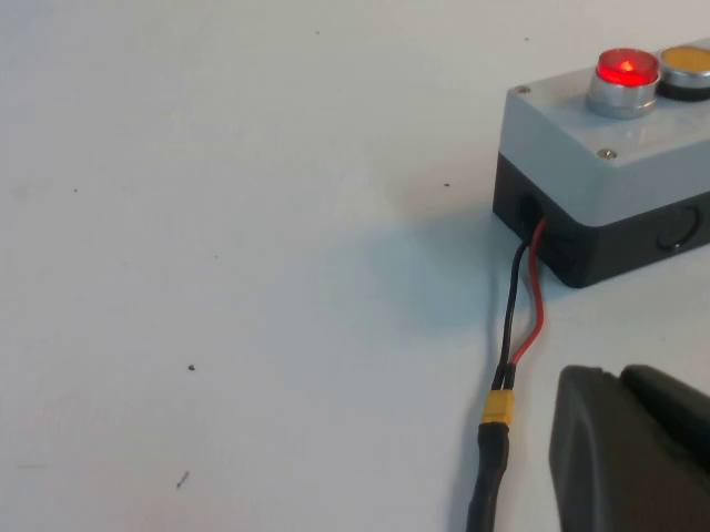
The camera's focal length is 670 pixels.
Distance from camera: which is greater, the spot at pixel (418,48) or the spot at pixel (235,285)?
the spot at pixel (418,48)
Which object has the greater depth, the lit button switch seen at (624,69) or the spot at pixel (195,244)?
the spot at pixel (195,244)
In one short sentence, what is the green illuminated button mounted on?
The illuminated button is red rather than green, and it is mounted on a grey and black box.
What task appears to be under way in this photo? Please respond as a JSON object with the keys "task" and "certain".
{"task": "possibly approaching or operating a push-button control box", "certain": false}
How much distance separates the camera from the spot at pixel (317,467)? No need to be exact. Say it as you would aloud.
twenty-five centimetres
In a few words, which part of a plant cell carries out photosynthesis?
The chloroplast.
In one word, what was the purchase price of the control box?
Unknown
Measure the straight-line distance from the lit button switch seen at (624,69) to the spot at pixel (317,467). No need to be exact. Say it as you would aloud.
twenty centimetres
